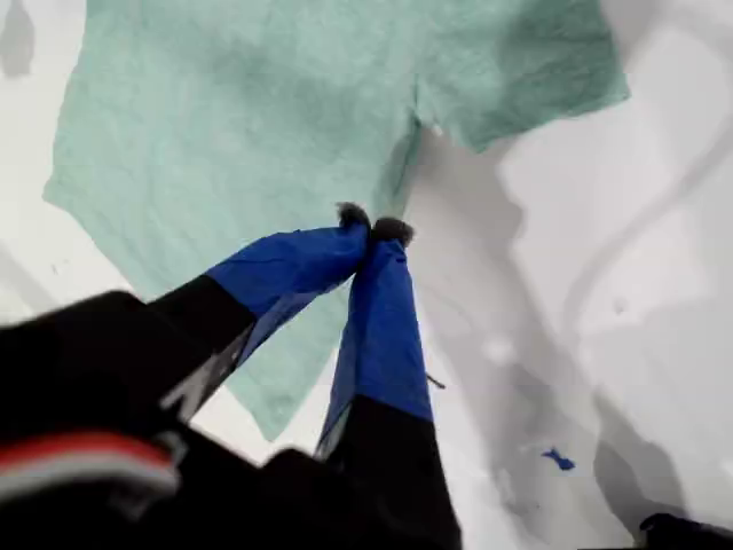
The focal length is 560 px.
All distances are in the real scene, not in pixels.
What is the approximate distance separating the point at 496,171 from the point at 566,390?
0.321 ft

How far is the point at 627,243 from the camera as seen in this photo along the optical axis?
214mm

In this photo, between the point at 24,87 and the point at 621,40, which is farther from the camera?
the point at 24,87

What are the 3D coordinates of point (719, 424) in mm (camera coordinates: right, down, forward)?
(137, 58, 218)

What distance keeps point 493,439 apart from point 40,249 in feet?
1.219

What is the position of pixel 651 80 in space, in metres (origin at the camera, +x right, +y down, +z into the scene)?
(0.100, -0.068, 0.197)

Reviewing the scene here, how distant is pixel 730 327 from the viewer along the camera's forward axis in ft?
0.682

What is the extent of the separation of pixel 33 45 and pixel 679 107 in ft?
1.265

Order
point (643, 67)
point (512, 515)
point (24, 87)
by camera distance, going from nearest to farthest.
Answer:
point (643, 67)
point (512, 515)
point (24, 87)

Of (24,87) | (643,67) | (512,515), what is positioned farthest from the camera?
(24,87)

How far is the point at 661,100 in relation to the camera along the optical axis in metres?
0.198

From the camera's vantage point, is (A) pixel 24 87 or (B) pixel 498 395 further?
(A) pixel 24 87

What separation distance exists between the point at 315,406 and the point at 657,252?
196mm

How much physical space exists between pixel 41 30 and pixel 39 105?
2.00 inches

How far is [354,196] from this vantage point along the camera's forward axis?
260mm

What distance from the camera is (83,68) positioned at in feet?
1.155

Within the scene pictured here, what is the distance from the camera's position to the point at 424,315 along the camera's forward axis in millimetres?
264

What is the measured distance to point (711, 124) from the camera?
7.62 inches

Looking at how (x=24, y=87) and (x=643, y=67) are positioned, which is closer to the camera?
(x=643, y=67)

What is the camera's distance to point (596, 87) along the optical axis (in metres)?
0.206

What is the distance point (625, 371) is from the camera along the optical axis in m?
0.228

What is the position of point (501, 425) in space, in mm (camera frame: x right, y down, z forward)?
(64, 70, 261)
